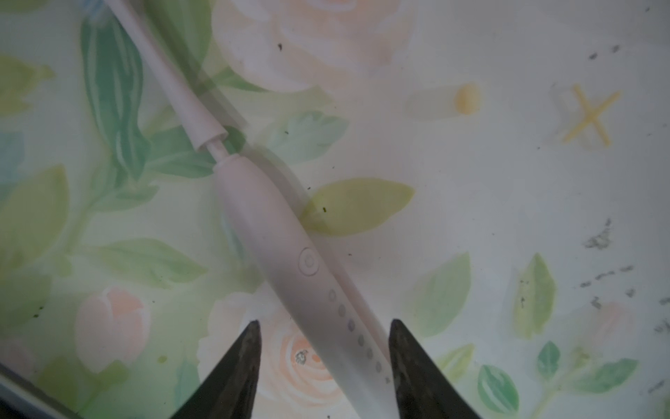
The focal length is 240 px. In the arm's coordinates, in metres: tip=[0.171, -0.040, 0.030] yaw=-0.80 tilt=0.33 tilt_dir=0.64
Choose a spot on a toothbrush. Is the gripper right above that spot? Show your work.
Toothbrush: pixel (290, 250)
Spot straight below the gripper: (327, 329)
Gap right in the image ≈ -0.015 m
Gap up in the image ≈ 0.033 m
Image right, in the arm's axes = (cos(yaw), sin(yaw)) = (cos(-0.80), sin(-0.80)) = (0.697, -0.717)
Image up, in the arm's axes = (-sin(yaw), cos(yaw)) = (0.717, 0.697)
Move = gap right * image right + gap up * image up = -0.015 * (0.697, -0.717) + 0.033 * (0.717, 0.697) = (0.013, 0.034) m
Target = tip + move = (0.171, -0.040) + (0.013, 0.034) = (0.184, -0.006) m
Distance to move = sqrt(0.013^2 + 0.034^2) = 0.036 m
Lined up (within 0.02 m)? 0.036 >= 0.02, so no
